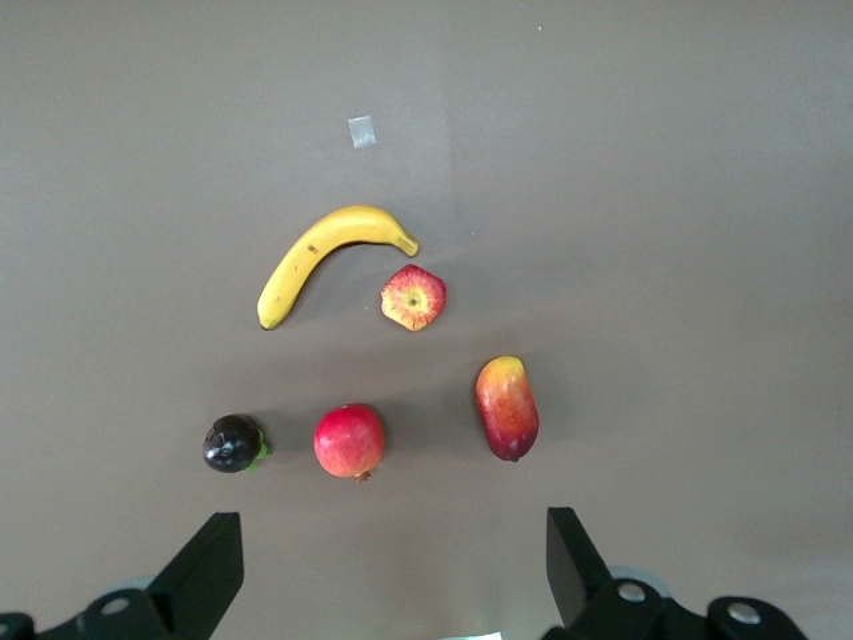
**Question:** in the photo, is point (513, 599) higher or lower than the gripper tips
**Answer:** lower

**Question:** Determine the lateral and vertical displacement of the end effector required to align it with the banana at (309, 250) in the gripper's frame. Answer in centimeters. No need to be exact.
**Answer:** left: 12 cm; up: 11 cm

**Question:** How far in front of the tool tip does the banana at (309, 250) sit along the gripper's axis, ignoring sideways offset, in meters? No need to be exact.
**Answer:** around 0.38 m

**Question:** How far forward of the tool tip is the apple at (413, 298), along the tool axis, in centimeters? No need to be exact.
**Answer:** around 37 cm

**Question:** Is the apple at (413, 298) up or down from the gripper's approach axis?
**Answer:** up

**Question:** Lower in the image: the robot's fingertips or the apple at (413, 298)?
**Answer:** the robot's fingertips

